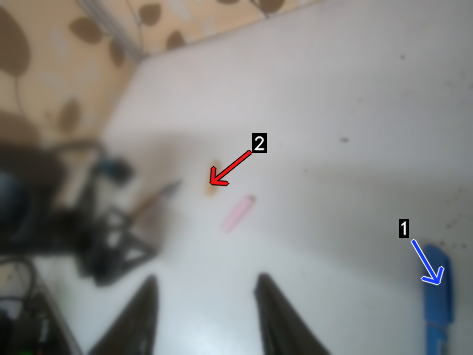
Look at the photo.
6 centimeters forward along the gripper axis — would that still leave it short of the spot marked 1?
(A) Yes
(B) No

(B)

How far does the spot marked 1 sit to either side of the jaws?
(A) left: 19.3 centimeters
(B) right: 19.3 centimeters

(B)

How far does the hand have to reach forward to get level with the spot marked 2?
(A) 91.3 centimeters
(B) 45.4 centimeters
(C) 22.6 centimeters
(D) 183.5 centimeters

(C)

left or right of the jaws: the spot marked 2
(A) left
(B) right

(B)

